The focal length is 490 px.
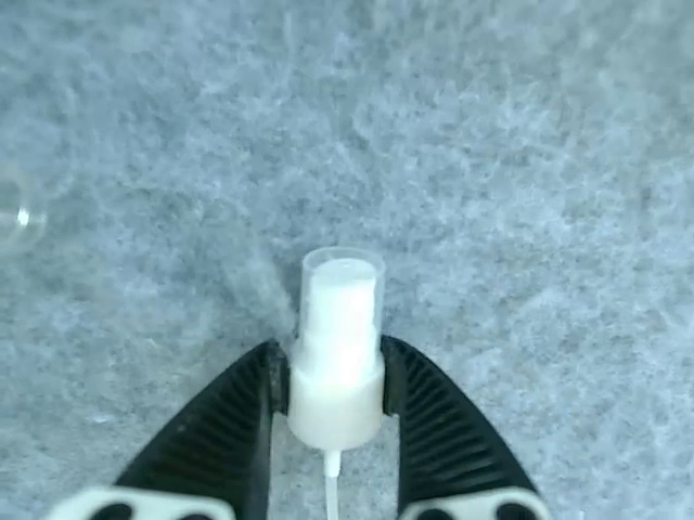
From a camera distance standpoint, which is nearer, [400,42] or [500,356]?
[400,42]

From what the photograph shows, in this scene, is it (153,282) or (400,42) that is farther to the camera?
(153,282)

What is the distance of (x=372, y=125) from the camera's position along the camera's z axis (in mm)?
100

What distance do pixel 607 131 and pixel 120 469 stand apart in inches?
6.07

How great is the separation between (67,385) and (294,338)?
64mm

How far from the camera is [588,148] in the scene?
101mm

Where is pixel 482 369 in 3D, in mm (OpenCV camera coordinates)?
(31, 28, 124)

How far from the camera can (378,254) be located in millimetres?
112

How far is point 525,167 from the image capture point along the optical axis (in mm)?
103

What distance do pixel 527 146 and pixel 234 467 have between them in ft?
0.272

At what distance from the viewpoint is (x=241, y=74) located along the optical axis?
3.84 inches

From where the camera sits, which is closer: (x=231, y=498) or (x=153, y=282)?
(x=231, y=498)

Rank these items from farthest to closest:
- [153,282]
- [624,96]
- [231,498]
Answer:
[153,282] > [624,96] > [231,498]

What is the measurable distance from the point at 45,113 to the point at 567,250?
0.380ft

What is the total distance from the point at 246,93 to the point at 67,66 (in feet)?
0.118

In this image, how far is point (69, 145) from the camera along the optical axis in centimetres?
10.4

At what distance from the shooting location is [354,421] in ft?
0.362

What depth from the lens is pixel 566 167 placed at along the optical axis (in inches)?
4.04

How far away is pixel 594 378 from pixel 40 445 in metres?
0.153

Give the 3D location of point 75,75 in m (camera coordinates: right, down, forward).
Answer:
(-0.057, -0.037, 0.099)

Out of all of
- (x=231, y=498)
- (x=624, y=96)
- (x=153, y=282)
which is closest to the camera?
(x=231, y=498)

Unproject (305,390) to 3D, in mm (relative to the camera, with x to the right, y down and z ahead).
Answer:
(-12, 28, 107)

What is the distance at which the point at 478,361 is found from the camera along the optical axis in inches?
4.82
